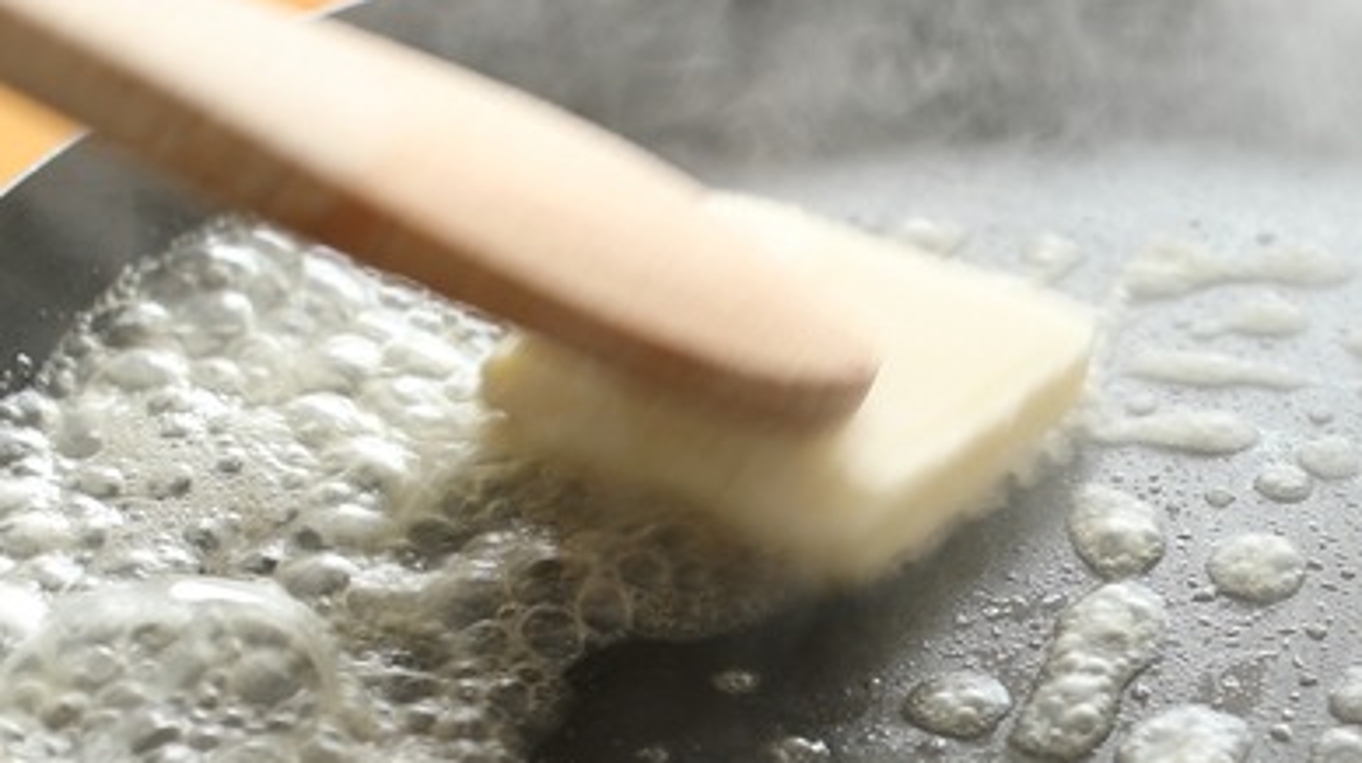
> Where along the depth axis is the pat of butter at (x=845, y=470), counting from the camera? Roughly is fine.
Maybe 17 in.
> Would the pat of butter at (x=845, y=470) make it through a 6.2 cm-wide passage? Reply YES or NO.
YES.
